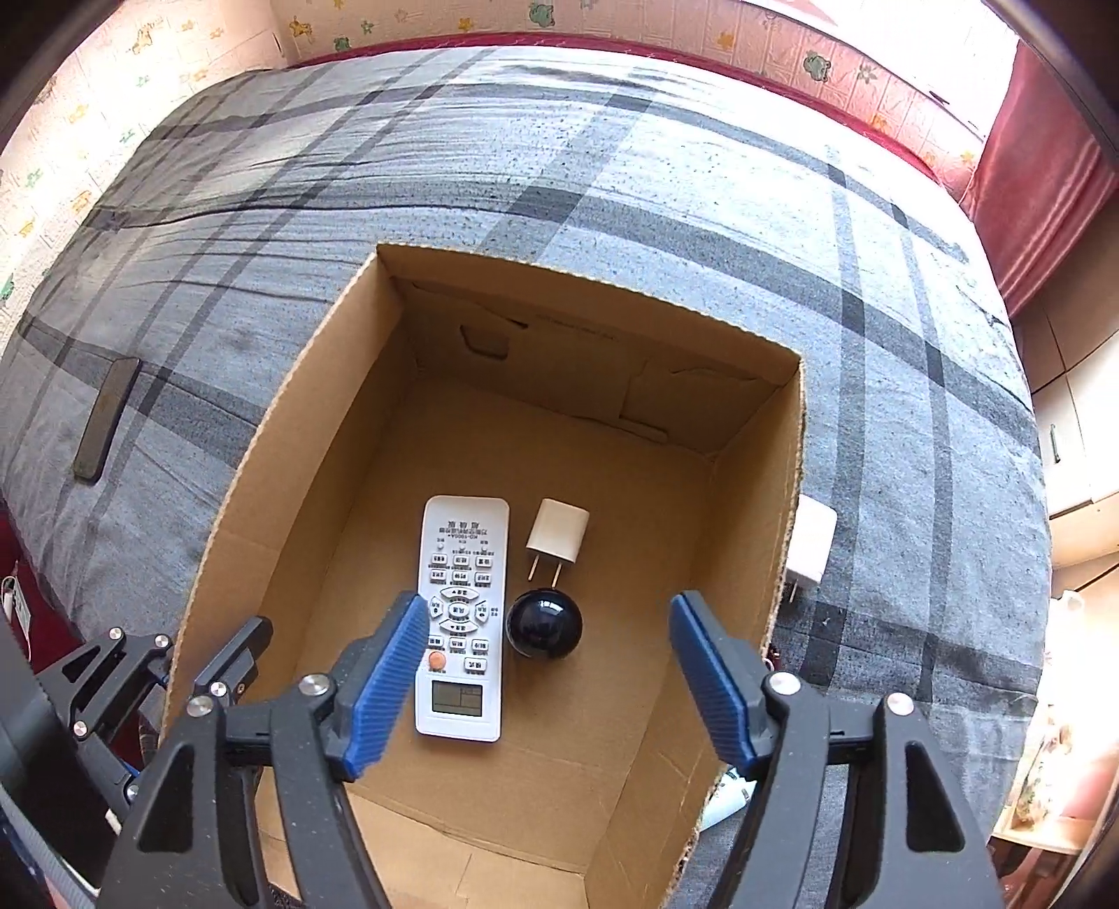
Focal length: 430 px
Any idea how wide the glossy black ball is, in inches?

1.4 in.

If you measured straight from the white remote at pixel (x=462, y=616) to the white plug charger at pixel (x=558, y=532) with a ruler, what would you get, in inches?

2.6 in.

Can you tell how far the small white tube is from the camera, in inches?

7.2 in.

